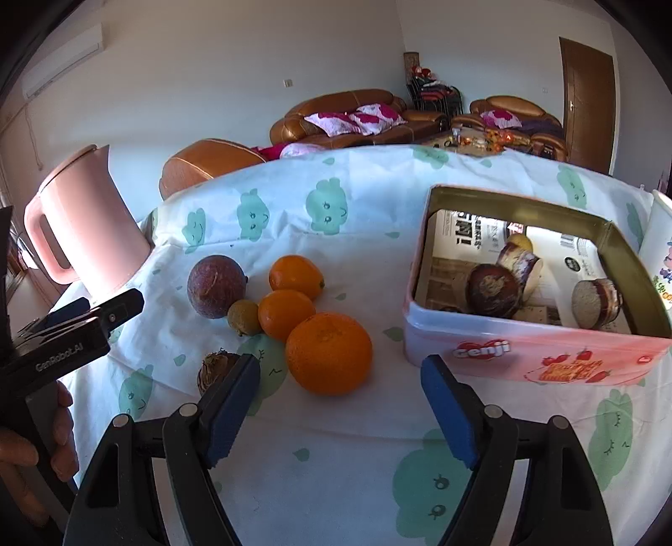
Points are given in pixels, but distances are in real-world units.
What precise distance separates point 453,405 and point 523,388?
0.081 metres

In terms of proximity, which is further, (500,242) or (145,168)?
(145,168)

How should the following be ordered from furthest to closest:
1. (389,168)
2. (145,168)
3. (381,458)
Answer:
(145,168) → (389,168) → (381,458)

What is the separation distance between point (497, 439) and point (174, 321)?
0.244 m

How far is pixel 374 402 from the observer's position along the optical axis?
5.12 inches

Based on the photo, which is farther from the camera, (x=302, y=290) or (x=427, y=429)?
(x=302, y=290)

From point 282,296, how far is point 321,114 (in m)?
2.528

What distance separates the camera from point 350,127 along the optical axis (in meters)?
2.009

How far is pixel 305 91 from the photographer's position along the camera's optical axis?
7.318ft

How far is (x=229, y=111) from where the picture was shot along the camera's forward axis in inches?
71.78

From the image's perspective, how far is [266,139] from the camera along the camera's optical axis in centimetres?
224.1

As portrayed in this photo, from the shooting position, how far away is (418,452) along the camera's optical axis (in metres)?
0.105

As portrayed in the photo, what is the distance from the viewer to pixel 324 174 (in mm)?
256

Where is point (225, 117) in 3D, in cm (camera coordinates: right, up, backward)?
(-104.2, 158.2, -182.7)

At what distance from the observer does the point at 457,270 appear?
0.189m

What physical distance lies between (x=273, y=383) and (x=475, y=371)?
0.393ft

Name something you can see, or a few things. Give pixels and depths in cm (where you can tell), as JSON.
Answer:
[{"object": "dark brown fruit", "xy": [217, 370], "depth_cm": 13.5}, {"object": "purple passion fruit", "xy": [216, 287], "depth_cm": 16.9}, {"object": "pink tin box", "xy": [534, 349], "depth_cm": 9.7}, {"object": "small yellowish fruit", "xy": [245, 317], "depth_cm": 16.8}, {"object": "white cartoon mug", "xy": [662, 248]}]

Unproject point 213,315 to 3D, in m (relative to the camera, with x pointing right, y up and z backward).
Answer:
(-0.095, -0.020, -0.180)
